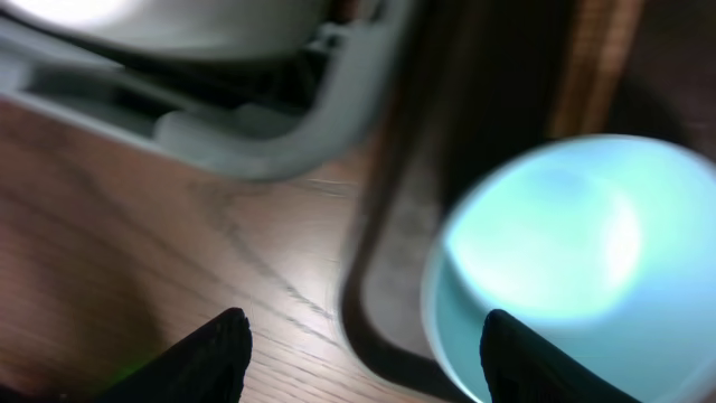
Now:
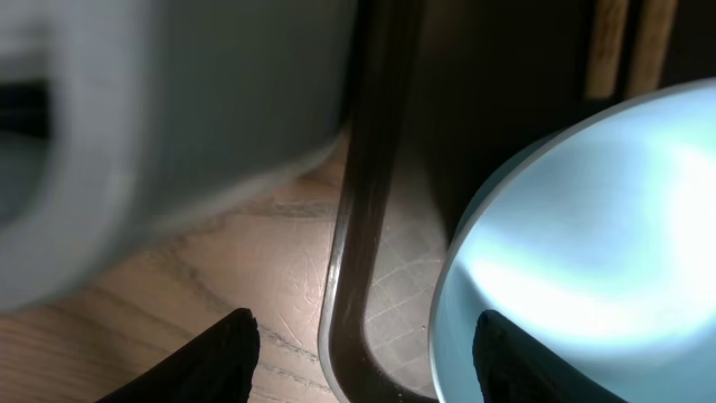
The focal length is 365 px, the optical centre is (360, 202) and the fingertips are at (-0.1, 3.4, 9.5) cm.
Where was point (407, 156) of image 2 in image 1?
[420, 159]
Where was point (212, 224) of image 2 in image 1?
[258, 188]
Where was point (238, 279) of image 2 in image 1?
[270, 236]
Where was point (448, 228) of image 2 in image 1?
[439, 219]
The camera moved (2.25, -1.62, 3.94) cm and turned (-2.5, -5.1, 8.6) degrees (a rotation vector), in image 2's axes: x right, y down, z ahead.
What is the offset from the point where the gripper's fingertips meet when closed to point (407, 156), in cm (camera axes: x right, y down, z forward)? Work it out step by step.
Match in image 1: (420, 159)
Lens distortion: small
With the camera's turn undone = (420, 159) rotated by (2.5, 5.1, -8.6) degrees = (446, 131)
Shift in x = 446 - 407 = 39 px
Pixels from centre = 446 - 360 = 86 px
Depth = (focal length * move right - pixels from centre * move ahead) / shift = (365 * 2.25 - 86 * 3.94) / 39 = (821.25 - 338.84) / 39 = 482.41 / 39 = 12.4 cm
Right of the camera = (x - centre x) * depth / focal length = (407 - 360) * 12.4 / 365 = 1.6 cm
Down from the camera = (y - centre y) * depth / focal length = (156 - 202) * 12.4 / 365 = -1.6 cm
Offset = (right, down, depth) - fingertips = (1.6, -1.6, 12.4) - (-0.1, 3.4, 9.5) = (1.7, -5.0, 2.9) cm
If I closed now, would that point be between the fingertips? no
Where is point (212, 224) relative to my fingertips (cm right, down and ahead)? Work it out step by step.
Match in image 1: (258, 188)
Lens distortion: small
With the camera's turn undone = (258, 188) rotated by (2.5, 5.1, -8.6) degrees = (290, 185)
Shift in x = 290 - 212 = 78 px
Pixels from centre = 290 - 360 = -70 px
Depth = (focal length * move right - pixels from centre * move ahead) / shift = (365 * 2.25 - (-70) * 3.94) / 78 = (821.25 - (-275.8)) / 78 = 1097.05 / 78 = 14.1 cm
Right of the camera = (x - centre x) * depth / focal length = (212 - 360) * 14.1 / 365 = -5.7 cm
Down from the camera = (y - centre y) * depth / focal length = (224 - 202) * 14.1 / 365 = 0.8 cm
Offset = (right, down, depth) - fingertips = (-5.7, 0.8, 14.1) - (-0.1, 3.4, 9.5) = (-5.6, -2.6, 4.6) cm
If I closed now, would that point be between the fingertips? no
